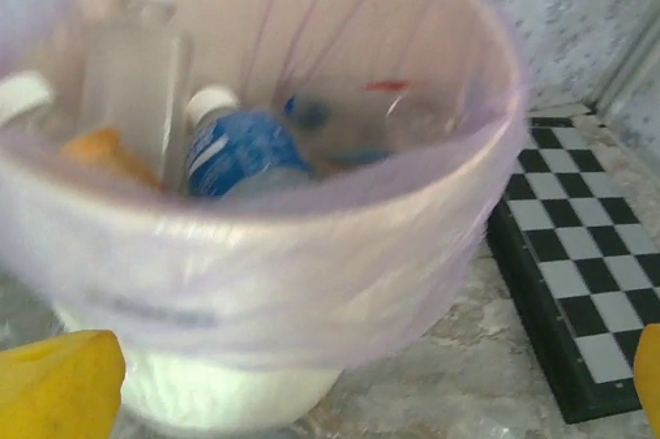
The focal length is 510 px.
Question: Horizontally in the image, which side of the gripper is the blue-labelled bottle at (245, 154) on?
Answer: left

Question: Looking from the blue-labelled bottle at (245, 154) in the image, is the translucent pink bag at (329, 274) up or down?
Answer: down

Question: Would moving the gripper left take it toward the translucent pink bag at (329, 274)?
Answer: Yes

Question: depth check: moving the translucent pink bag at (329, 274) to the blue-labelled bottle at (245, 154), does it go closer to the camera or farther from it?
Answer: farther

